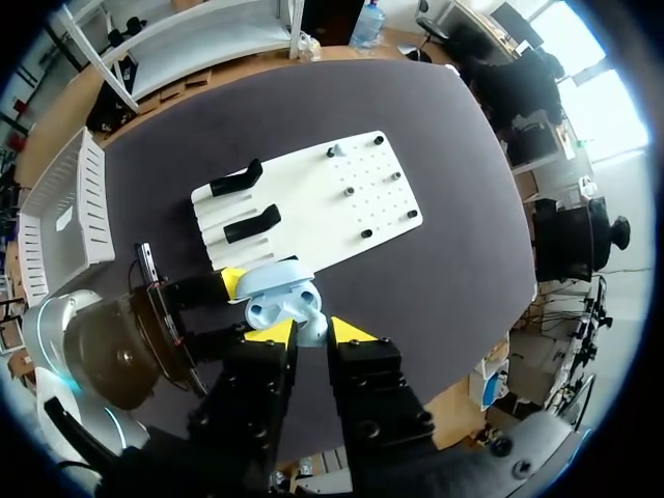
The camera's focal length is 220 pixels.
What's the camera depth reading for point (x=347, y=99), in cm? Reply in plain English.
The distance from the camera to point (x=347, y=99) is 30.8 cm.
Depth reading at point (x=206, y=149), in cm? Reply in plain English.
Point (x=206, y=149) lies at roughly 26.8 cm from the camera.
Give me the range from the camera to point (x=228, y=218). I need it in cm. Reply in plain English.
Point (x=228, y=218) lies at roughly 26.0 cm from the camera.
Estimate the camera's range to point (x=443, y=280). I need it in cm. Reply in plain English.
The picture puts point (x=443, y=280) at a depth of 31.3 cm.
